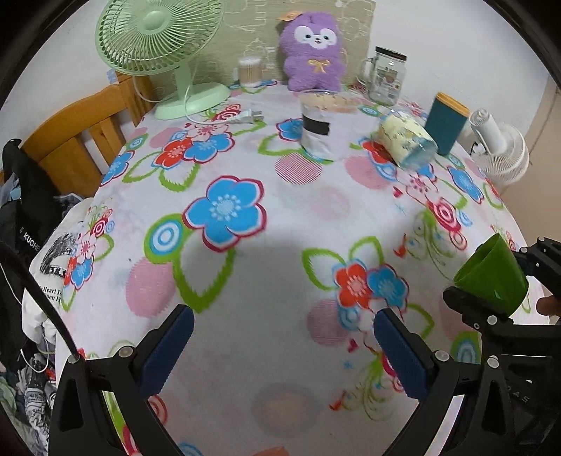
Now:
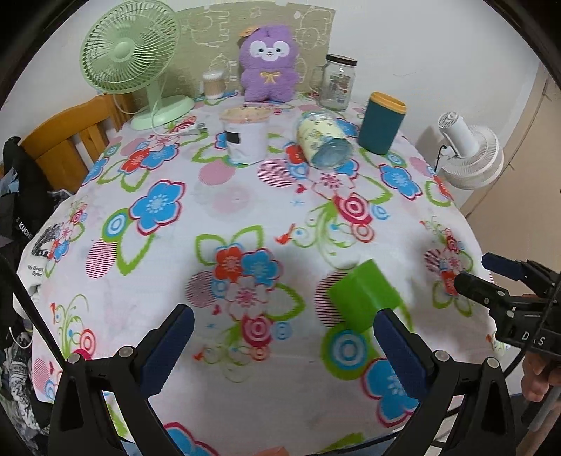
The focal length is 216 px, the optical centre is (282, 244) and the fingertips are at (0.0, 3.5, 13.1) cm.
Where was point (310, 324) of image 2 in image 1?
[440, 342]
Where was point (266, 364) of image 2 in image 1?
[408, 393]
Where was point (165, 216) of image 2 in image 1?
[244, 225]
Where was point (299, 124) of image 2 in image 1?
[381, 120]
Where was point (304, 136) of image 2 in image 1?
[393, 134]
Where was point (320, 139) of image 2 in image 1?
[413, 139]
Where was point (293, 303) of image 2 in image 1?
[425, 322]
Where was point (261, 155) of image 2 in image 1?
[345, 151]
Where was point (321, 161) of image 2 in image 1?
[410, 162]
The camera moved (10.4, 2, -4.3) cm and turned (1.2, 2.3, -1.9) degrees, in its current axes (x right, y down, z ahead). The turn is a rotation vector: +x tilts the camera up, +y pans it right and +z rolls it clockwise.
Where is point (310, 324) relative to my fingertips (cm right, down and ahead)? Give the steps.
Match in image 1: (440, 342)
Lens distortion: too large to triangulate
Depth by eye ~ 18.4 cm
Right of the camera ~ 2.5 cm
Down from the camera ~ 7.2 cm
From the fingertips = (right, down, depth) - fingertips = (2.5, 7.2, 18.4) - (0.0, 3.5, 13.1) = (2.5, 3.7, 5.3) cm
Between the fingers? no
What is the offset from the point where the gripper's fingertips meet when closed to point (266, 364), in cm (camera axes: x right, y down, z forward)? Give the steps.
Match in image 1: (408, 393)
Lens distortion: too large to triangulate
Depth by eye ~ 16.2 cm
Right of the camera ~ -1.4 cm
Down from the camera ~ 10.1 cm
From the fingertips = (right, down, depth) - fingertips = (-1.4, 10.1, 16.2) - (0.0, 3.5, 13.1) = (-1.4, 6.6, 3.1) cm
Between the fingers? no
